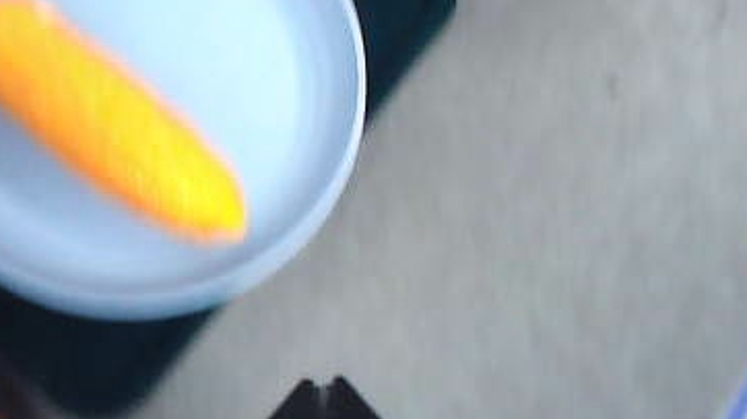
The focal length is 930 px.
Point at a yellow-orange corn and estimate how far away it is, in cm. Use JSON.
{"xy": [42, 69], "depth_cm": 38.4}
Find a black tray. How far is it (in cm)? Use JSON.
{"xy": [95, 368], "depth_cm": 39.9}
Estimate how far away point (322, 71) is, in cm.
43.8
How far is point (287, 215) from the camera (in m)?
0.417
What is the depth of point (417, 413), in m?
0.416
